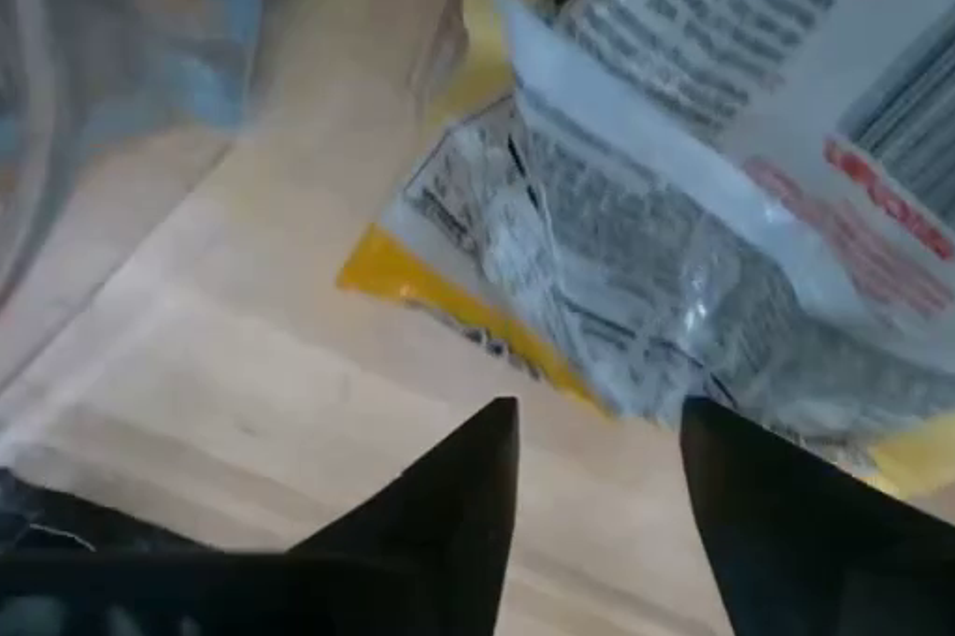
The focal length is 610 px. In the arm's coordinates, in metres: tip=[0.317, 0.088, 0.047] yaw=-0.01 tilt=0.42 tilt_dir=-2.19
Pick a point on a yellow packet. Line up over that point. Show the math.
Yellow packet: at (741, 264)
Going straight down, the gripper lands at: (633, 325)
Offset right in the image ≈ 0.020 m
Offset up in the image ≈ 0.014 m
Image right, in the arm's axes = (cos(yaw), sin(yaw)) = (cos(-0.01), sin(-0.01)) = (1.000, -0.010)
Image up, in the arm's axes = (-sin(yaw), cos(yaw)) = (0.010, 1.000)
Move = offset right · image right + offset up · image up = 0.020 · (1.000, -0.010) + 0.014 · (0.010, 1.000) = (0.020, 0.014) m
Target = tip + move = (0.317, 0.088) + (0.020, 0.014) = (0.337, 0.102) m
Length of the move = √(0.020² + 0.014²) = 0.024 m
Already lined up (within 0.02 m)? 0.024 ≥ 0.02, so no
